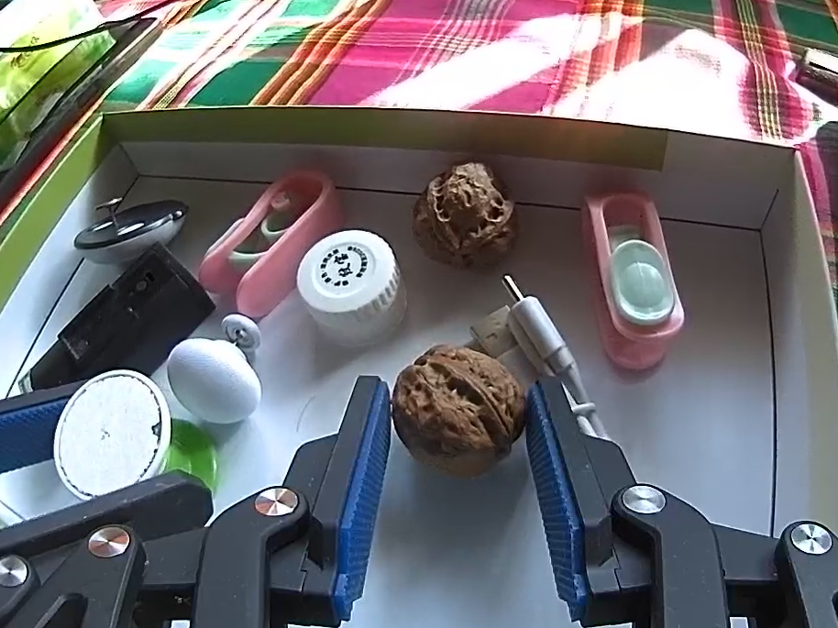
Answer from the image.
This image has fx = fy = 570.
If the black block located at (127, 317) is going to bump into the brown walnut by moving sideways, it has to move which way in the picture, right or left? right
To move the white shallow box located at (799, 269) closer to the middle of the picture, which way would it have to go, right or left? left
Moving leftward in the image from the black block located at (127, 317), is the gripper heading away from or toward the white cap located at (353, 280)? away from
